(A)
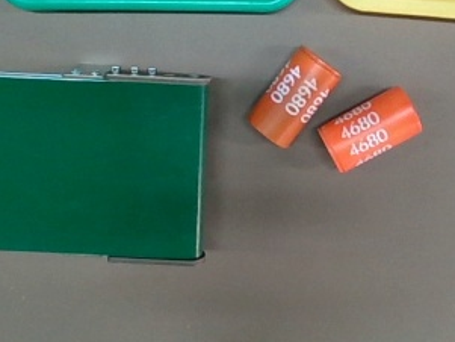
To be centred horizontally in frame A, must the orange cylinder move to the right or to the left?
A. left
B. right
A
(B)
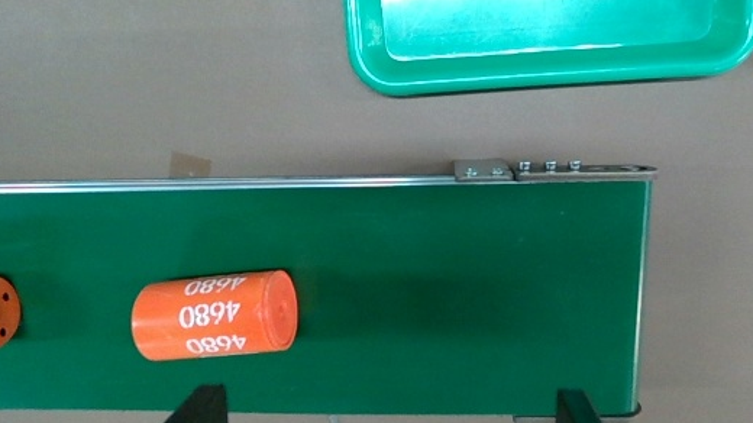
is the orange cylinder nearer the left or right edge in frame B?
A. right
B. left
B
